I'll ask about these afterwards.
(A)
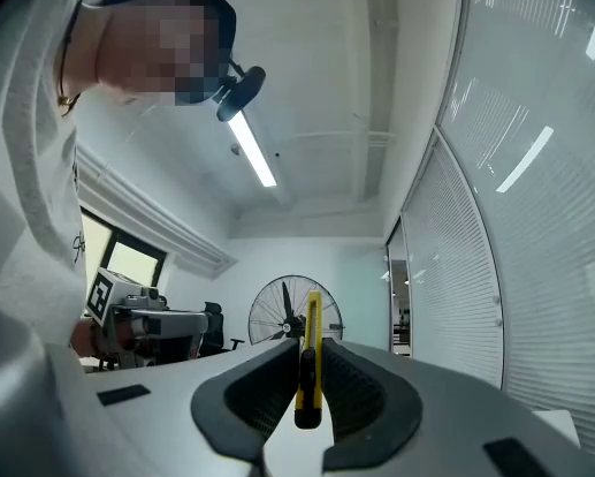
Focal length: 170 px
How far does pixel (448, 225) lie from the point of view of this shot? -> about 0.94 m
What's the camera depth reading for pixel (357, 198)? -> about 3.30 m
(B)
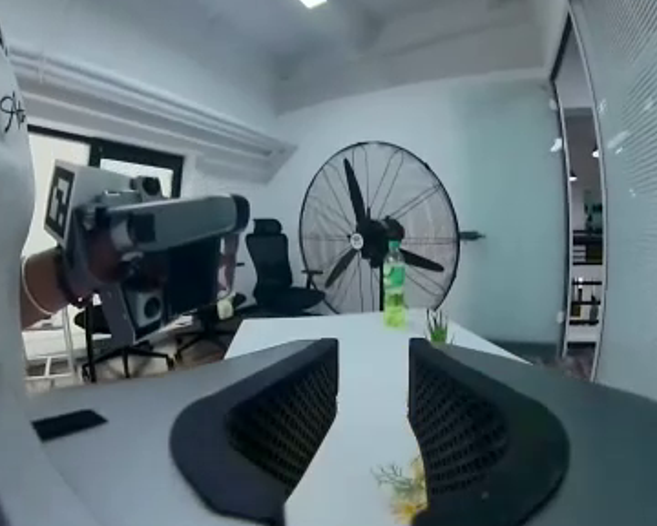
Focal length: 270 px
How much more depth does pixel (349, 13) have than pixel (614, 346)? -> about 1.28 m
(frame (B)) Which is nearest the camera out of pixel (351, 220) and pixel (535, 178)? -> pixel (351, 220)
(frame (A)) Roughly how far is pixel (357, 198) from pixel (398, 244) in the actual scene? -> about 1.22 m
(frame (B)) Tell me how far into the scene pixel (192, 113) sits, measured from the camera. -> about 2.14 m
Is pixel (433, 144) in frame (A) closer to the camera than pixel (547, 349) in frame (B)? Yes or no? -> yes
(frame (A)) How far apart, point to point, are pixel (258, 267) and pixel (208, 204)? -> about 1.58 m
